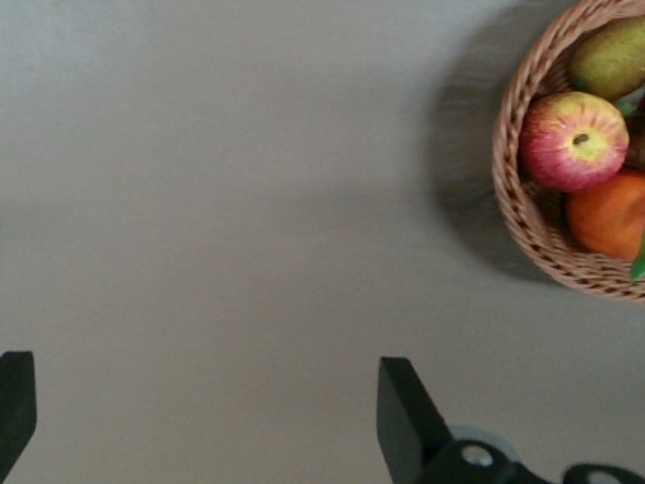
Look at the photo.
Suppose the robot wants the apple to leave its view as fast as possible. Should it rotate the camera left or right? Left.
Taking x to grow rightward, would the offset dx = x_centre - x_object for the orange fruit at (611,212) be positive or negative? Negative.
